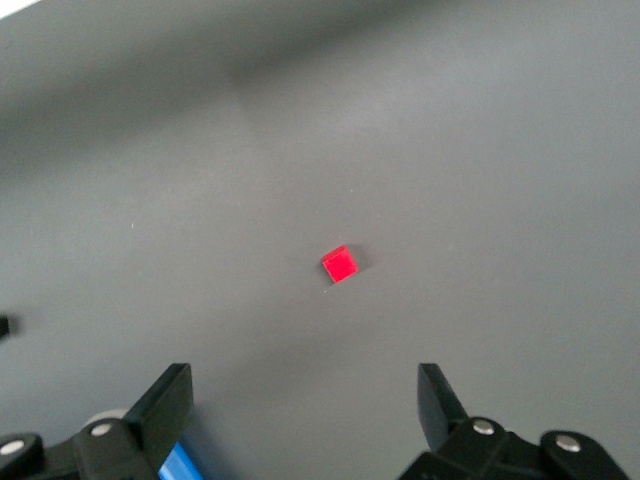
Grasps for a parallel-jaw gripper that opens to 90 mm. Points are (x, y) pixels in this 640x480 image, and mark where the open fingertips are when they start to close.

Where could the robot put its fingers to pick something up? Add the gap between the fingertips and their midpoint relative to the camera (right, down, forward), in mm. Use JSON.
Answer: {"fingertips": [[323, 273], [358, 255]], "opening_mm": 57, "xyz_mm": [26, 33, 558]}

